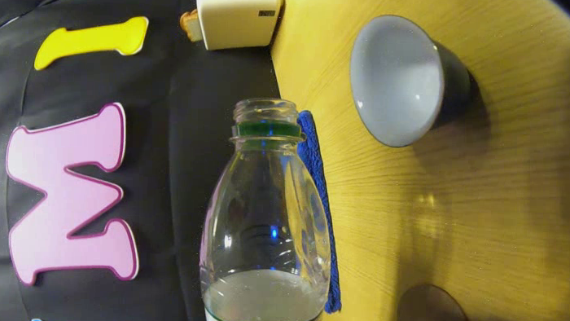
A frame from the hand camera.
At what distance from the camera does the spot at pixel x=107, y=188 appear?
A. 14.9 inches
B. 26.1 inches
A.
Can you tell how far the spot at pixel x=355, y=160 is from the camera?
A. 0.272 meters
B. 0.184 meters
A.
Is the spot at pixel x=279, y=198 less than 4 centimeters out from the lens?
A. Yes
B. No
B.
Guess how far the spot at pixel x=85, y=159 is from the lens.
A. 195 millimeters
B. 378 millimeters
B.
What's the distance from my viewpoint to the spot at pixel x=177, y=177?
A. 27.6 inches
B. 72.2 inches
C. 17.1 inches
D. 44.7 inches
C.
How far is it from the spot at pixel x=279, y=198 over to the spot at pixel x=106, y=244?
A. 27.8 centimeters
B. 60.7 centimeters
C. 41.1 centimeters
C.
